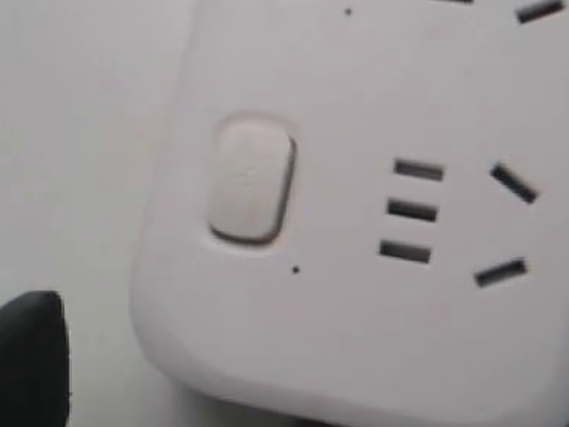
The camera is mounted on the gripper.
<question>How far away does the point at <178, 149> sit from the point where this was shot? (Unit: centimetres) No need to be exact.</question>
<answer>12 cm</answer>
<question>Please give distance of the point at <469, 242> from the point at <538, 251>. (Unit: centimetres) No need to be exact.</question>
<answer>1 cm</answer>
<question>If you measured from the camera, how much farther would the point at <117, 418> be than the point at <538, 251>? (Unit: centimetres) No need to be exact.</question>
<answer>4 cm</answer>
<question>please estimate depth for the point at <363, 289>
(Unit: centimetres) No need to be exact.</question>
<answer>11 cm</answer>
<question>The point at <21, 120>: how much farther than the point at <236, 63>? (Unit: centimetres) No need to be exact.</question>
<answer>4 cm</answer>
